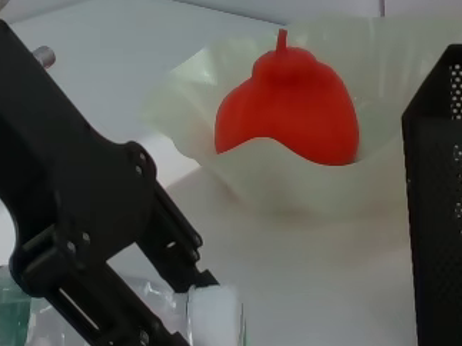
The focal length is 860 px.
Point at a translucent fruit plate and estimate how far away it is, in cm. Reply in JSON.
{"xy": [196, 95], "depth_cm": 55.1}
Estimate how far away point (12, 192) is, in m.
0.286
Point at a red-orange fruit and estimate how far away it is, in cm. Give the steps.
Pixel: (286, 106)
Edges: (233, 90), (352, 103)
Apparent size = √((352 − 233)² + (103 − 90)²) = 120 px
Physical size ≈ 7.0 cm
Depth = focal length × physical size / apparent size = 860 × 7.0 / 120 = 50.2 cm
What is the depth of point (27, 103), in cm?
28.5
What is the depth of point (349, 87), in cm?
58.0
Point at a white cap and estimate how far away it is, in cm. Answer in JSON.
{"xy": [220, 322], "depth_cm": 33.3}
